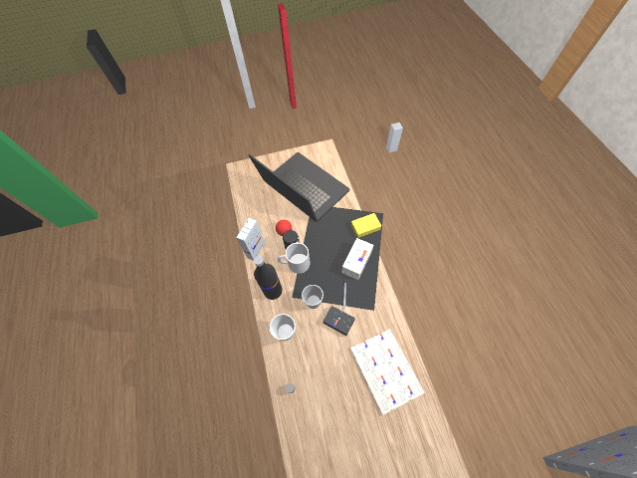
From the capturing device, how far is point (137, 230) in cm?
248.6

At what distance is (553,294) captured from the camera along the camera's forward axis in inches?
85.36

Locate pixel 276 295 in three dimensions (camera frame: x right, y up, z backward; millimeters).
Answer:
(-162, -216, -1263)

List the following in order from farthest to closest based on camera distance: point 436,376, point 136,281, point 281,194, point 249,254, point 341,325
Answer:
point 136,281 → point 436,376 → point 281,194 → point 249,254 → point 341,325

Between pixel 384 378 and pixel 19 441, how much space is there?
2.164m

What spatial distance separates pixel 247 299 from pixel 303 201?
113.7 cm

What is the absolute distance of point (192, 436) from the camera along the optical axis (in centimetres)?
185.6

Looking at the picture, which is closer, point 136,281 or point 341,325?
point 341,325

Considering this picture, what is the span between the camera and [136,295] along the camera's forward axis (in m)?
2.250

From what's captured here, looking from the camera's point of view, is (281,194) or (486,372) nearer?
(281,194)

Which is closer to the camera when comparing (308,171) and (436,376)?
(308,171)

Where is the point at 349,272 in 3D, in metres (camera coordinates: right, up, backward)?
(0.123, -0.131, -1.291)

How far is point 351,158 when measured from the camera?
2.743m

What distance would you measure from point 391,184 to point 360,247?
1440mm

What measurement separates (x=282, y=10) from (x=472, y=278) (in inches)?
88.99

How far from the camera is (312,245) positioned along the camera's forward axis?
4.586ft

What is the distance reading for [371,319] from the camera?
1.248 m

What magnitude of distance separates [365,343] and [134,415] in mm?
1570

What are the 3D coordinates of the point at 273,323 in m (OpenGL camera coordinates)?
(-0.161, -0.300, -1.174)

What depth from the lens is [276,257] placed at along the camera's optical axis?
1.378 meters

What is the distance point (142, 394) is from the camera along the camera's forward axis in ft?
6.438

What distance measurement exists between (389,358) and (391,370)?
0.130 ft

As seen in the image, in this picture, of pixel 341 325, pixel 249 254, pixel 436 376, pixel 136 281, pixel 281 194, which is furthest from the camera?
pixel 136 281
